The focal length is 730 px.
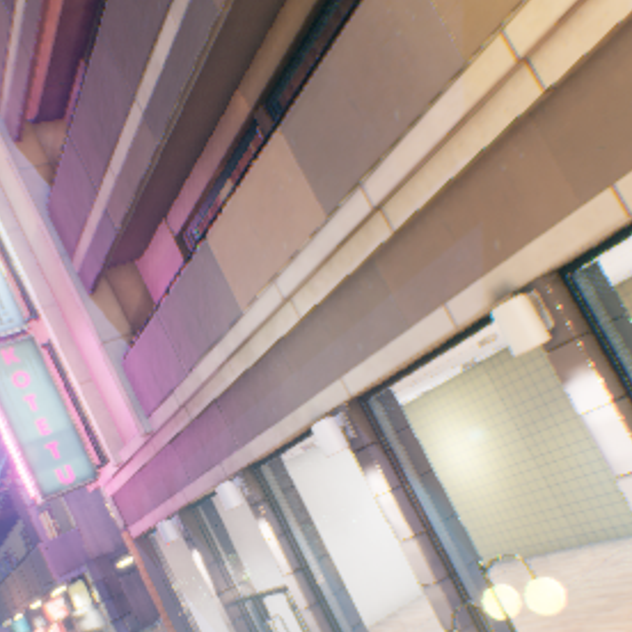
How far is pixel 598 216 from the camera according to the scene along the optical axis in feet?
19.4

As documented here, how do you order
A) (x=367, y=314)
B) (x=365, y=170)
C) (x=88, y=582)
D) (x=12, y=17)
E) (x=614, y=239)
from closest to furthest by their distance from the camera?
1. (x=614, y=239)
2. (x=365, y=170)
3. (x=367, y=314)
4. (x=12, y=17)
5. (x=88, y=582)

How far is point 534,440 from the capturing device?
16202 mm

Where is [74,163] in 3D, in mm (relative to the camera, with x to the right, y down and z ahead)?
(-3824, -2335, 11653)

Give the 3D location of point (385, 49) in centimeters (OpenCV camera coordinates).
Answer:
(48, -207, 671)

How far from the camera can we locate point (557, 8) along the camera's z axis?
562 centimetres

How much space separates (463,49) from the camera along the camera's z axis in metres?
6.18

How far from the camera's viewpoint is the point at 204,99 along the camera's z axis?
10195 millimetres

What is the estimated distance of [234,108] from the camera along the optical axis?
10589 millimetres

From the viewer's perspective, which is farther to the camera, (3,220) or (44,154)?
(3,220)

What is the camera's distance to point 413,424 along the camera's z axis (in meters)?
18.7

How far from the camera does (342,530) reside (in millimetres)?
17702

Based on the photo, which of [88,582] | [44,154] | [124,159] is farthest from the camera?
[88,582]

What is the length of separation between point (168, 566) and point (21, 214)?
798cm

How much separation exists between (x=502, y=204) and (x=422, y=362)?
1.90 m

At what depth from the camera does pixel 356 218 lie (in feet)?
24.3

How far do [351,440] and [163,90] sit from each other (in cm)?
473

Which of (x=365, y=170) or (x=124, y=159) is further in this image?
(x=124, y=159)

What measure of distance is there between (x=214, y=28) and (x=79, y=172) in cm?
424

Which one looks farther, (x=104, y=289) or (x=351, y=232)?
(x=104, y=289)

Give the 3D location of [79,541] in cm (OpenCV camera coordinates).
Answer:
(-653, 619, 1880)

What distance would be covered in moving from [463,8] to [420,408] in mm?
13183

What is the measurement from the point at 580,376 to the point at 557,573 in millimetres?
9747
